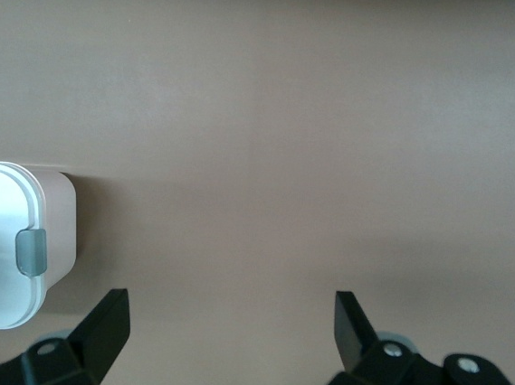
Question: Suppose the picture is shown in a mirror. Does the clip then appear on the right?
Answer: Yes

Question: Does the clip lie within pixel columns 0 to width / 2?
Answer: Yes

